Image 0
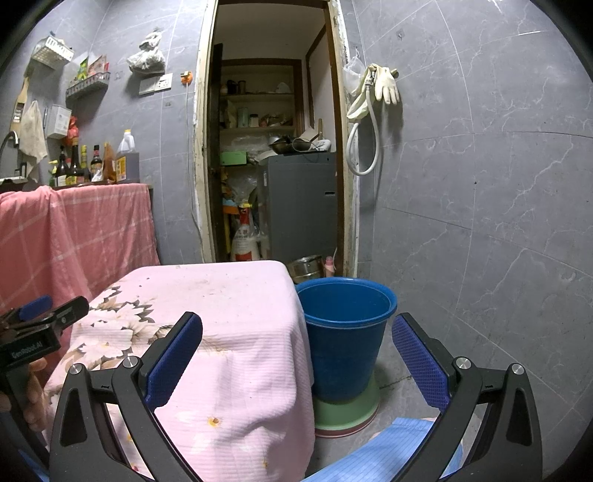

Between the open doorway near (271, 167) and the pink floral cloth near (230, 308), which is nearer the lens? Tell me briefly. The pink floral cloth, I think.
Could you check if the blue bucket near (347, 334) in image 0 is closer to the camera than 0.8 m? yes
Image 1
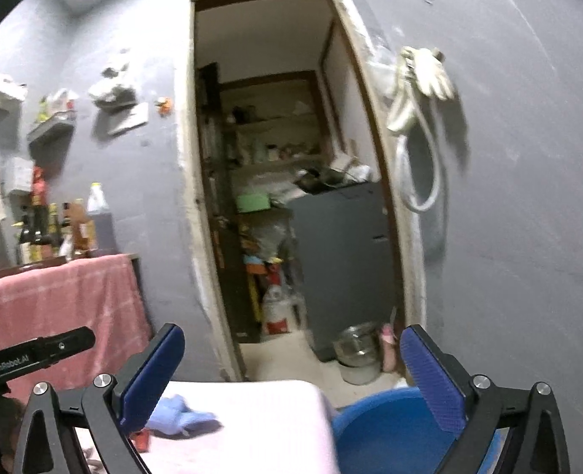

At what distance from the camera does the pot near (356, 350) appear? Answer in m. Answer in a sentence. I'd say 0.993 m.
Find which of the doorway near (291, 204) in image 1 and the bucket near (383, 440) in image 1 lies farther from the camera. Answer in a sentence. The doorway is further.
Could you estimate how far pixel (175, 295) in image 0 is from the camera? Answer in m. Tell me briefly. 0.409 m from the camera.
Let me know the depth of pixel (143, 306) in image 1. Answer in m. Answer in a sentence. That's 0.781 m.
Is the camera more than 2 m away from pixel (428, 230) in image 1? no
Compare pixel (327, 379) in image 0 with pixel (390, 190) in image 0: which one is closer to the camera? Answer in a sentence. That would be pixel (327, 379) in image 0.
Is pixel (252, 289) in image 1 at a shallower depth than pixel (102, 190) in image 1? no
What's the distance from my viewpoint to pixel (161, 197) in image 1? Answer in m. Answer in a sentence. That's 0.784 m.
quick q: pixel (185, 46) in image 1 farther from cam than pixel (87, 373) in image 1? yes
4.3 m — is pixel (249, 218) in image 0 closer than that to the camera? yes
